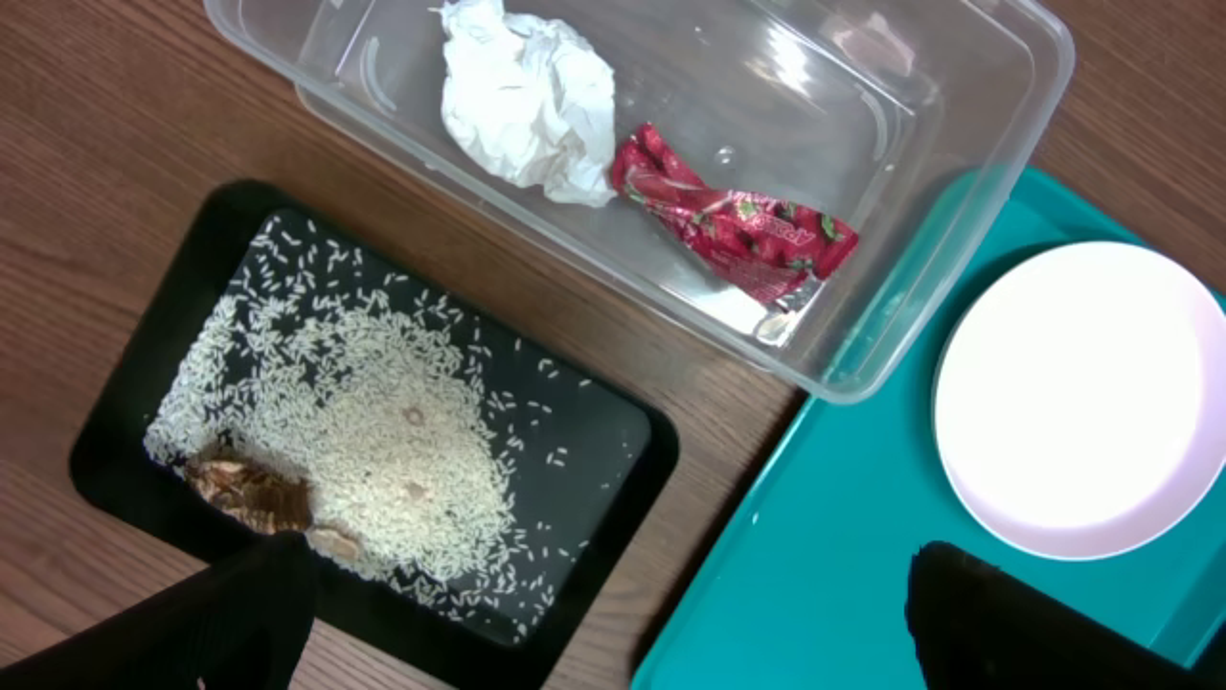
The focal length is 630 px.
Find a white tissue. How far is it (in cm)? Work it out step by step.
Location: (529, 77)
Endpoints: (443, 103), (612, 103)
Span in pixels = 612 − 443 = 169 px
True span ≈ 8.3 cm
Distance = focal length × true span ÷ span in pixels = 630 × 8.3 ÷ 169 = 30.9 cm
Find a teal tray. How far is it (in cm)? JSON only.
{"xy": [786, 621], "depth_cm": 37.9}
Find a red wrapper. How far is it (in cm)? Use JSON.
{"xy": [769, 242], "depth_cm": 30.8}
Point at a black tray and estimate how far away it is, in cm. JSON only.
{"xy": [594, 499], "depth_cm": 36.6}
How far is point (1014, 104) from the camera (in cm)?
27.3
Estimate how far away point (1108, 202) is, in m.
0.372
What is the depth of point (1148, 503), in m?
0.378
